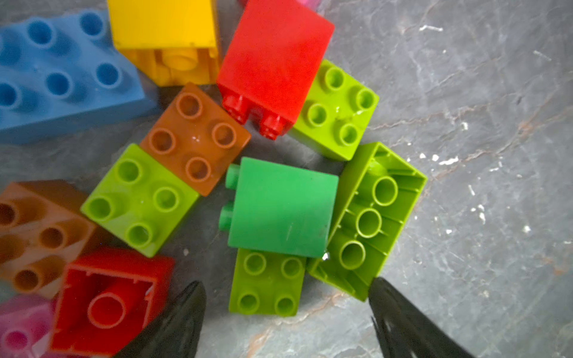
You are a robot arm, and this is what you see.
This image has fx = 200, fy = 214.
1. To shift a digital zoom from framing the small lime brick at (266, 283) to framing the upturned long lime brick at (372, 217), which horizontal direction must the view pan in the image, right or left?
right
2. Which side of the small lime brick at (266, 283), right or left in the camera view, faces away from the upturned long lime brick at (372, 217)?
left
